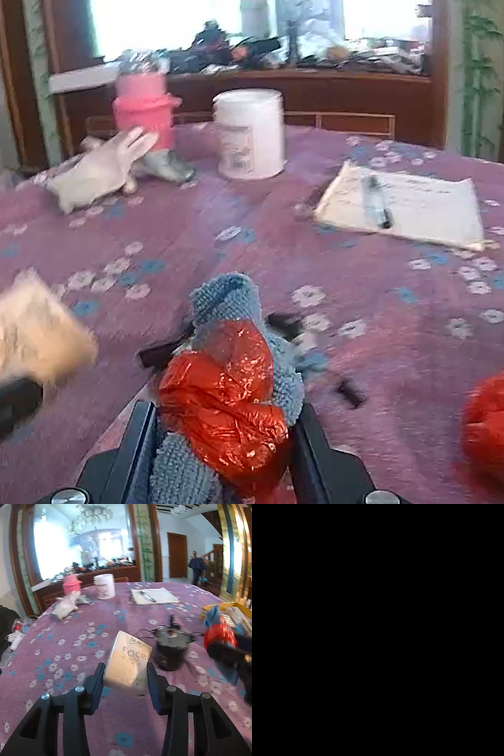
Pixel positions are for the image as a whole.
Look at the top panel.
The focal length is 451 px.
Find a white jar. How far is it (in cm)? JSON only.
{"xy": [249, 133], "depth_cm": 52.9}
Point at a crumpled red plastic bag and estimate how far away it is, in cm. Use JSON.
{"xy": [226, 408], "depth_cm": 10.6}
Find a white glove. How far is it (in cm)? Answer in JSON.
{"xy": [102, 167], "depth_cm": 52.9}
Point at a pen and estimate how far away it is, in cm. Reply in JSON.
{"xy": [377, 203], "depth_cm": 46.7}
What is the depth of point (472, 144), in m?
1.157
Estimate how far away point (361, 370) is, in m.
0.256
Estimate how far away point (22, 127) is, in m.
1.552
